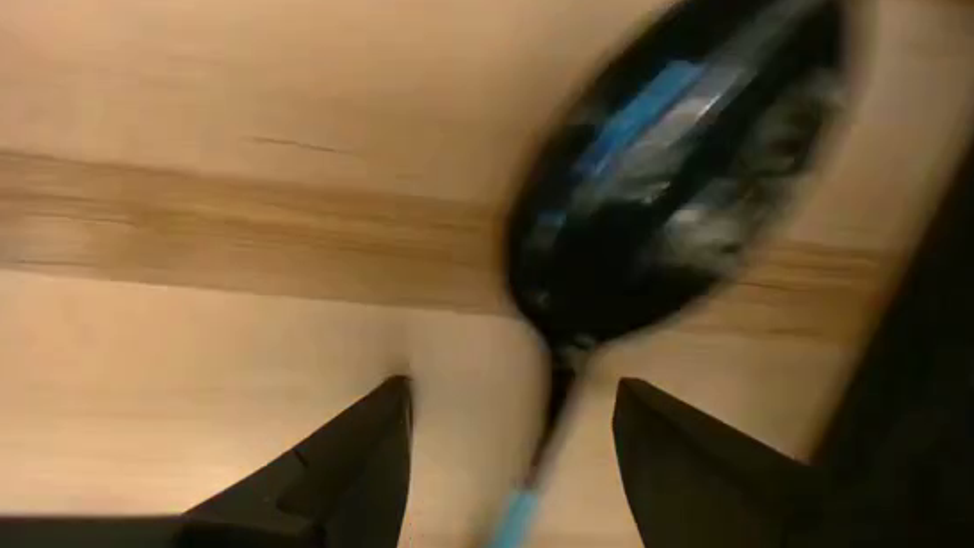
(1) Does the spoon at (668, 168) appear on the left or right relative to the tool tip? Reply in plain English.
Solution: Right!
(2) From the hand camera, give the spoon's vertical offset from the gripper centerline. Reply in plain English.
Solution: Shift 4.4cm up to line up.
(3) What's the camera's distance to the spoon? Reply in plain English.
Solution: Roughly 8.9cm from the viewpoint.
